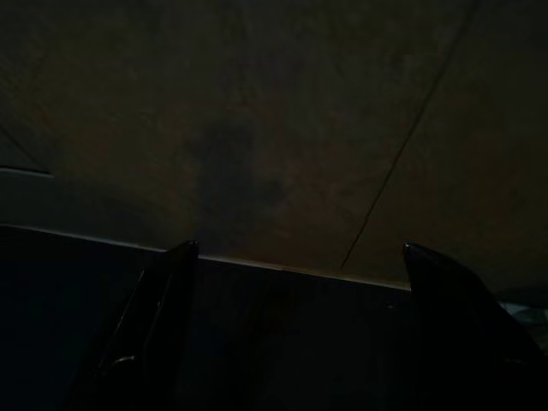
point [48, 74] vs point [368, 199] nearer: point [48, 74]
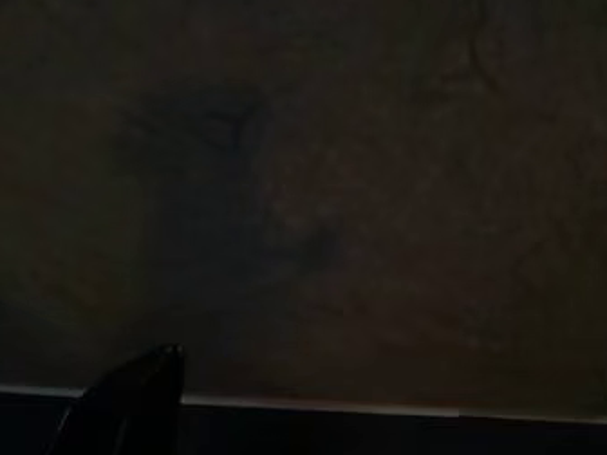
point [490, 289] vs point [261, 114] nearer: point [261, 114]
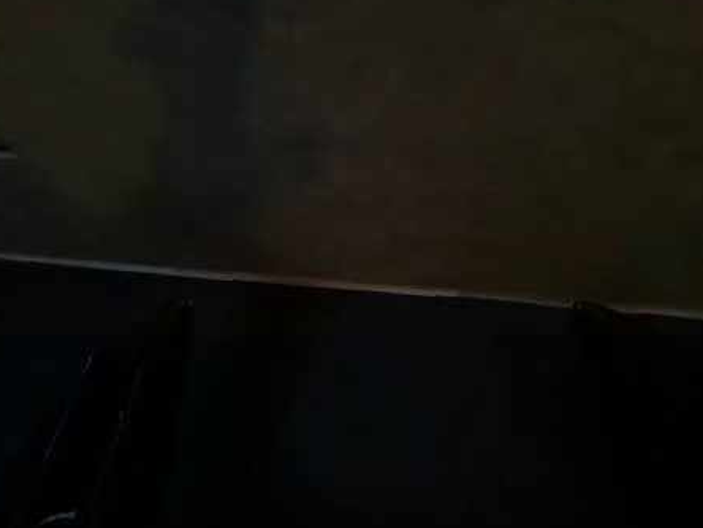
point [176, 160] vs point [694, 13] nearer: point [694, 13]
